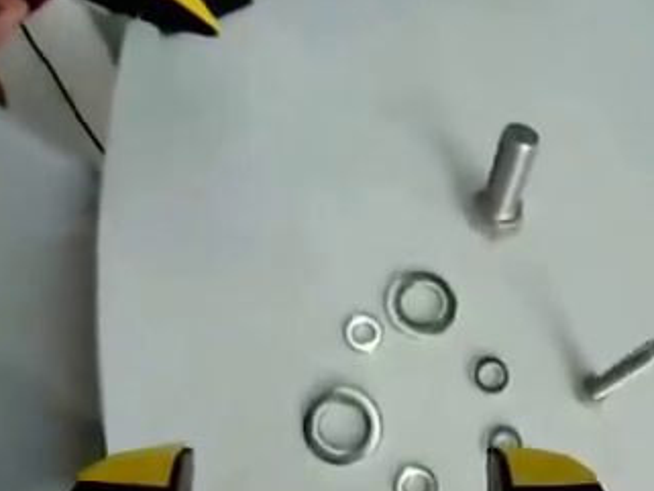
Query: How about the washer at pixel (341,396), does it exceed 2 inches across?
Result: nope
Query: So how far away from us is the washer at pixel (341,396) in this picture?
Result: around 7.5 inches
